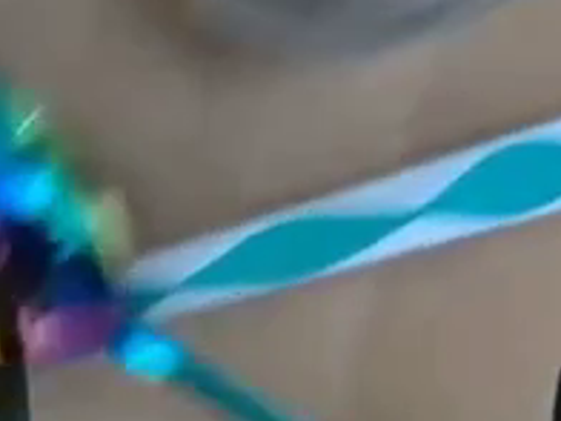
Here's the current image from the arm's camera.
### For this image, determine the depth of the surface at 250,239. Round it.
Looks like 0.13 m.

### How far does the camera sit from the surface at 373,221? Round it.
The camera is 0.14 m from the surface at 373,221.

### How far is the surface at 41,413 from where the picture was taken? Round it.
0.13 m.

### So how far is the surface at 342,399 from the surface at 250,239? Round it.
It comes to 0.03 m.

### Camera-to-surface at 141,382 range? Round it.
That's 0.13 m.

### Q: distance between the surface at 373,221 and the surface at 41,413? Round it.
About 0.06 m apart.

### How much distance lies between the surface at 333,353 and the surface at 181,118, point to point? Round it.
Straight line: 0.04 m.

